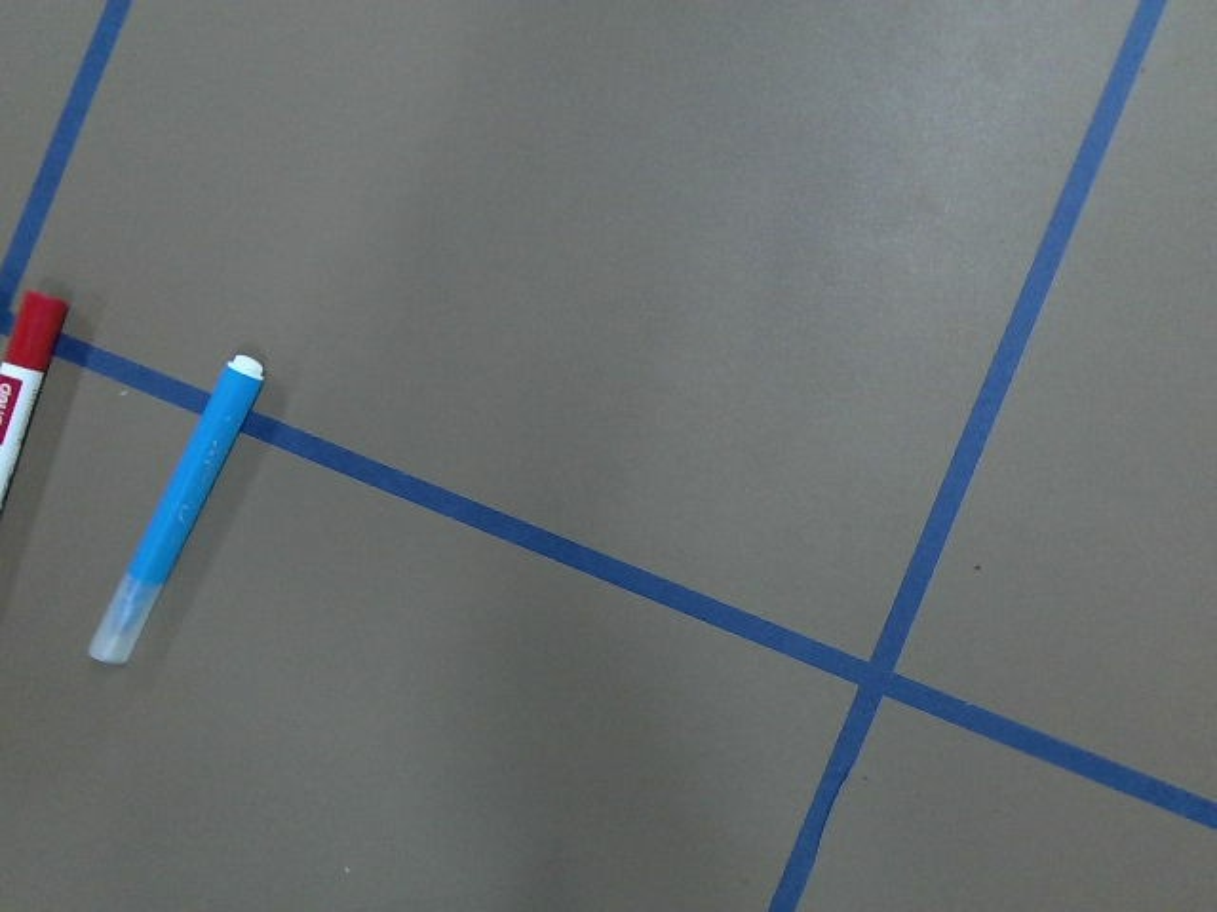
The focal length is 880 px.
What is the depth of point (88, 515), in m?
0.36
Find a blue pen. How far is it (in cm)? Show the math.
Location: (238, 388)
Edge pixels: (104, 661), (252, 357)
Span in the image = √((252 − 104)² + (661 − 357)²) = 338 px
Actual span ≈ 13.6 cm
Depth = focal length × actual span / span in the image = 880 × 13.6 / 338 = 35.4 cm
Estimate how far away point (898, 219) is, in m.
0.36
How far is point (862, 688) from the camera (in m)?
0.35
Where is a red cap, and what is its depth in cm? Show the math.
Location: (40, 322)
Edge pixels: (24, 366), (48, 297)
Span in the image = √((48 − 24)² + (366 − 297)²) = 73 px
Actual span ≈ 2.9 cm
Depth = focal length × actual span / span in the image = 880 × 2.9 / 73 = 35.0 cm
